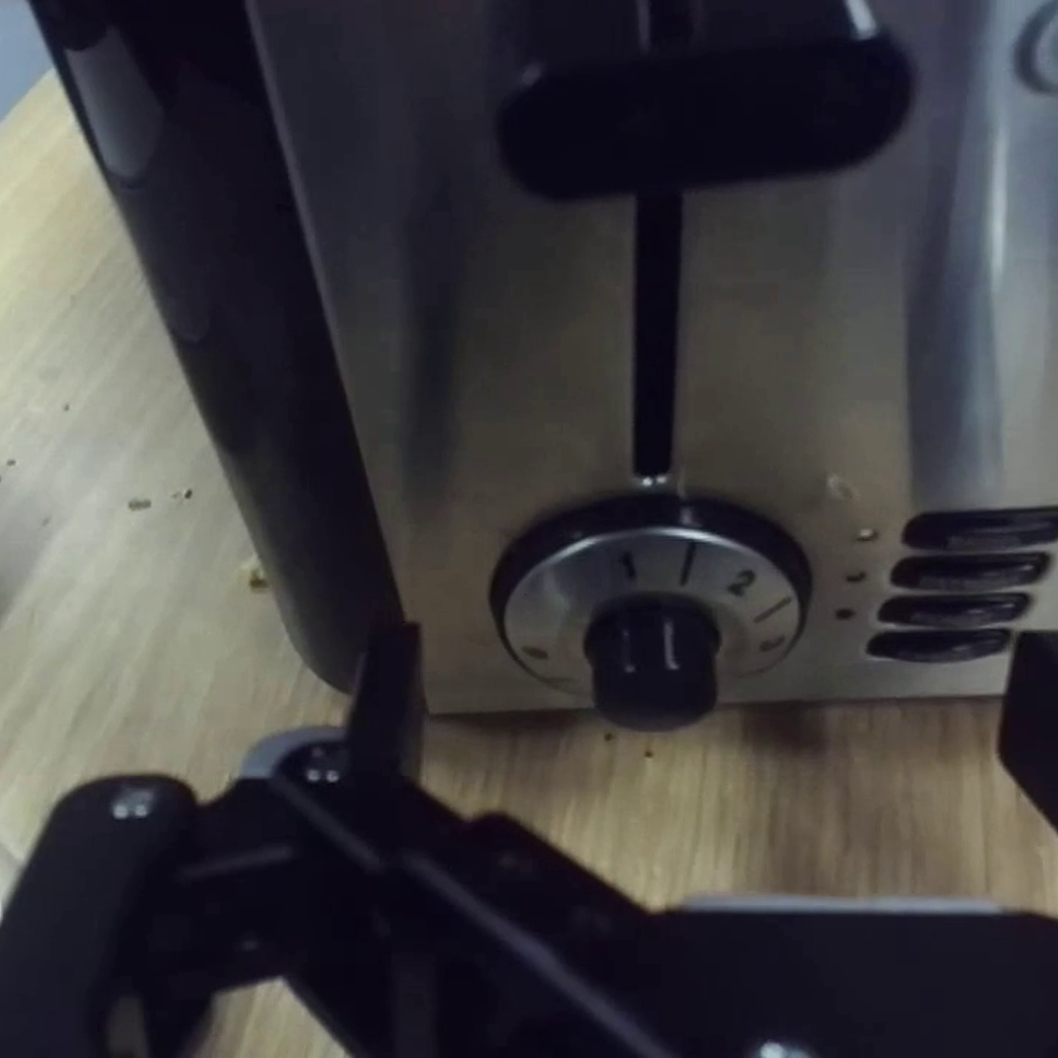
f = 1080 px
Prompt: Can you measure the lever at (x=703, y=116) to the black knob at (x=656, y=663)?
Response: 81 mm

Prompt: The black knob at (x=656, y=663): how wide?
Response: 19 mm

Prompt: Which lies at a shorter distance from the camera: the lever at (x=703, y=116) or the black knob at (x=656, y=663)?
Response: the lever

